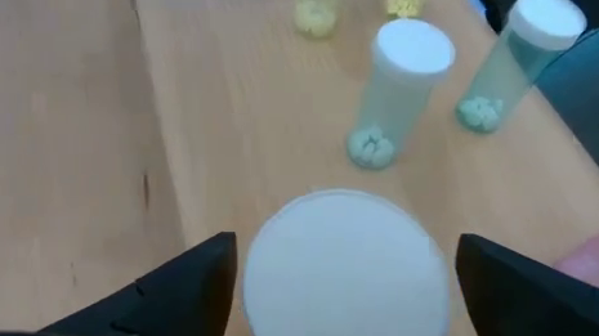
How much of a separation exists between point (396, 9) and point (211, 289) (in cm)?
21.0

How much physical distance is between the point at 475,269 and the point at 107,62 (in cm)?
24.9

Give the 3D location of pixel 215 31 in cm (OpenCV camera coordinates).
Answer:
(-4.4, -7.1, 22.2)

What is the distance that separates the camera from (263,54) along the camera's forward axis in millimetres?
217

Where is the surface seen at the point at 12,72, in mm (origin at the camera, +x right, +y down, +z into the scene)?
(-170, -56, 250)

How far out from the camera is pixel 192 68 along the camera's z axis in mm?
206

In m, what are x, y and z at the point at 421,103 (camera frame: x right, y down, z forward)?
(0.044, -0.023, 0.149)

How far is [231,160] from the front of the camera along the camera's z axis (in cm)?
18.0

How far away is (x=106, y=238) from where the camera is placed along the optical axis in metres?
0.202

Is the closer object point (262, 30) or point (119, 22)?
point (262, 30)

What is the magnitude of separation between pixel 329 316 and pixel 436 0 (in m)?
0.231

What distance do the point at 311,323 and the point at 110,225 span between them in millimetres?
153

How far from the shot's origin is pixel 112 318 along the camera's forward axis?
0.062 m

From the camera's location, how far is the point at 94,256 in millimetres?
196

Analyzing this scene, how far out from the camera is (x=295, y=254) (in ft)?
0.303

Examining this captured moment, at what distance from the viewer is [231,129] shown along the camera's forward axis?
18.9 cm

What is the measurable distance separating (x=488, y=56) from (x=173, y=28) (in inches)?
6.11

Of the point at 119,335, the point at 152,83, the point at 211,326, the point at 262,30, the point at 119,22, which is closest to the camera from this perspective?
the point at 119,335

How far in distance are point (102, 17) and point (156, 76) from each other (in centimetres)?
11.9

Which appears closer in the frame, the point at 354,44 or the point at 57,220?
the point at 57,220

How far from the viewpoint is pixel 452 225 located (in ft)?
0.572

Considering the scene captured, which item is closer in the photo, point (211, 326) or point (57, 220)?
point (211, 326)

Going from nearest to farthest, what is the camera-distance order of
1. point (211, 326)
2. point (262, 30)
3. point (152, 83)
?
point (211, 326) → point (152, 83) → point (262, 30)
